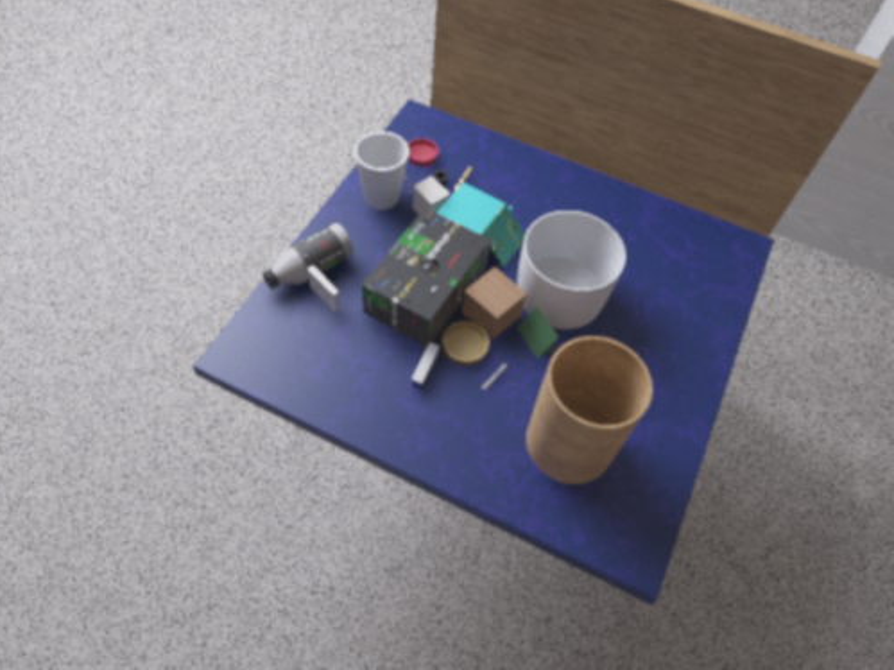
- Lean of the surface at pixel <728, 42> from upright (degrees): 0°
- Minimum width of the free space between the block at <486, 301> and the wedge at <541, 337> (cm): 1.1 centimeters
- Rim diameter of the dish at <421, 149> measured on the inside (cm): 5.4 centimeters
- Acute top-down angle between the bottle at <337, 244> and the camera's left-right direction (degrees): 39°
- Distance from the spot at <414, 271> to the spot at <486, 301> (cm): 11.6 centimeters
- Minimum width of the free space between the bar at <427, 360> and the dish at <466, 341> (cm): 0.8 centimeters
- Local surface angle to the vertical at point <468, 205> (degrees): 90°
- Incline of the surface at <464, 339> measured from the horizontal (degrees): 1°
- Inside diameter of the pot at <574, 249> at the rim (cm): 14.6 centimeters
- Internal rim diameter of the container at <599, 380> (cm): 12.0 centimeters
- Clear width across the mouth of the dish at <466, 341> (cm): 6.3 centimeters
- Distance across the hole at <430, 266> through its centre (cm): 2.8 centimeters
